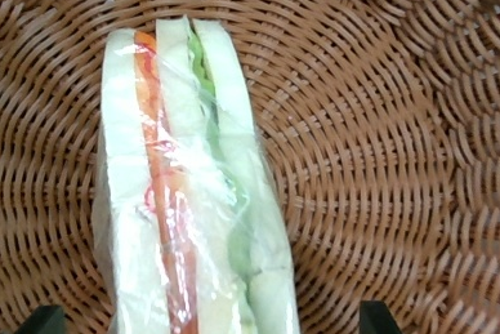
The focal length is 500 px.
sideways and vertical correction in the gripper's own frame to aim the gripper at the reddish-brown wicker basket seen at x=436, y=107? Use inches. 3.8 in to the right, 2.0 in up.
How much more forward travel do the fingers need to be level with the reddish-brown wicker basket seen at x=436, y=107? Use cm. Roughly 6.6 cm.
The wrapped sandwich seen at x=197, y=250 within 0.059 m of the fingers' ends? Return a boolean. True
